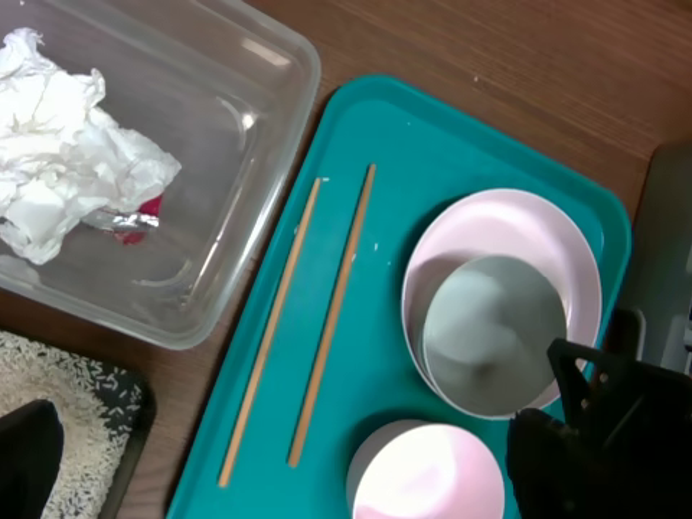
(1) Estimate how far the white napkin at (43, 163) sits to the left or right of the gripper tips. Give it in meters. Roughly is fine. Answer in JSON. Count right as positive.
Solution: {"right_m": -0.14}
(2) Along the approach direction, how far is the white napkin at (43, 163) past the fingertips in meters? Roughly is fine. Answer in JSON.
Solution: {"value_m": 0.19}
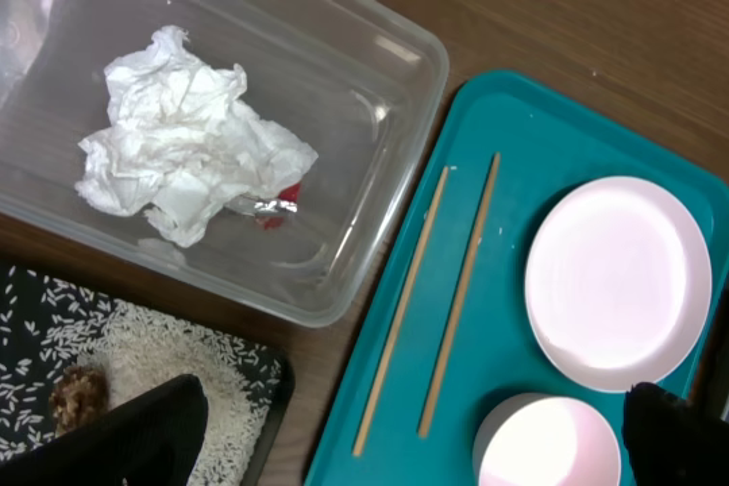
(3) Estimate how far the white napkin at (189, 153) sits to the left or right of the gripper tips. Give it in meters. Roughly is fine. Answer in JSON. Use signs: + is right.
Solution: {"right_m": -0.14}
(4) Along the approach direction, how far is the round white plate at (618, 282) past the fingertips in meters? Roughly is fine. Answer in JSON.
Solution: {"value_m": 0.27}
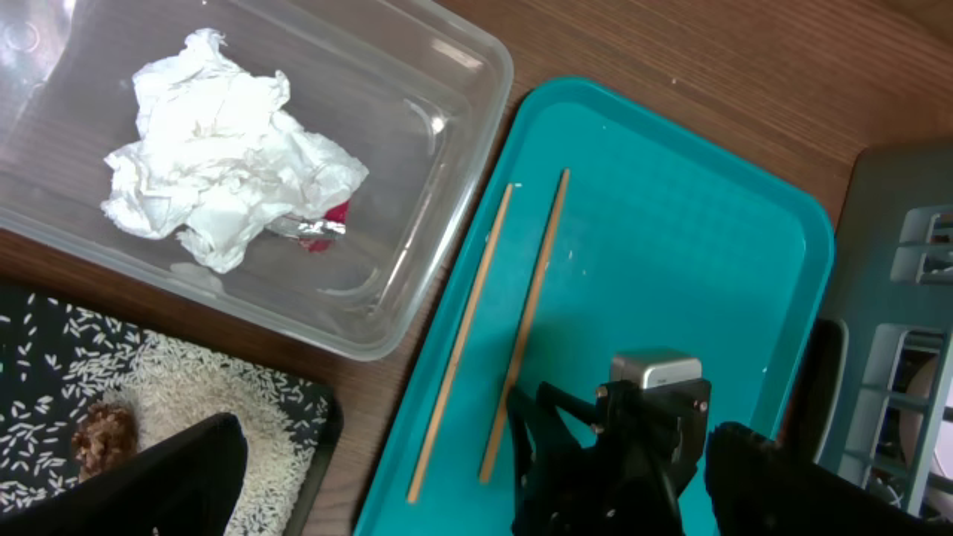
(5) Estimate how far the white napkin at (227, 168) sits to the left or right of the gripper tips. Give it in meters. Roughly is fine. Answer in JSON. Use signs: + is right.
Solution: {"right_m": -0.14}
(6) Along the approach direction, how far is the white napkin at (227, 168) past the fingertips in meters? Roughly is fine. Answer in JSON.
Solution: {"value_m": 0.20}
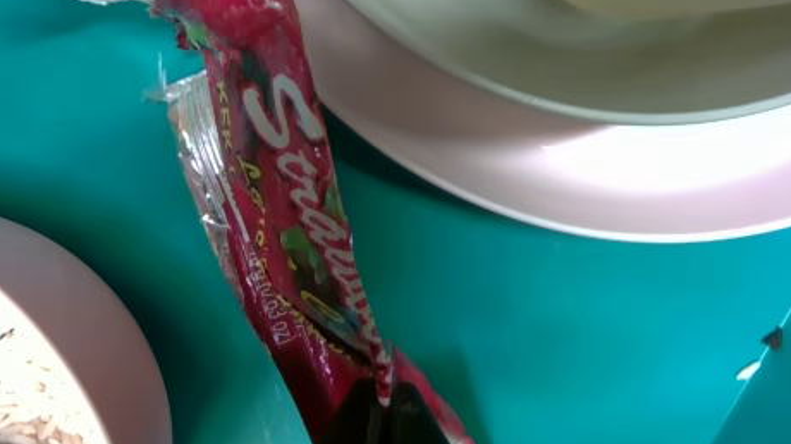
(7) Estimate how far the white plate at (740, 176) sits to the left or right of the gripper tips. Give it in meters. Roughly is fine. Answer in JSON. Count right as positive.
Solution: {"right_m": 0.07}
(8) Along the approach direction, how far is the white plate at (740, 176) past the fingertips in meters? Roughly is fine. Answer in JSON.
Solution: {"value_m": 0.03}
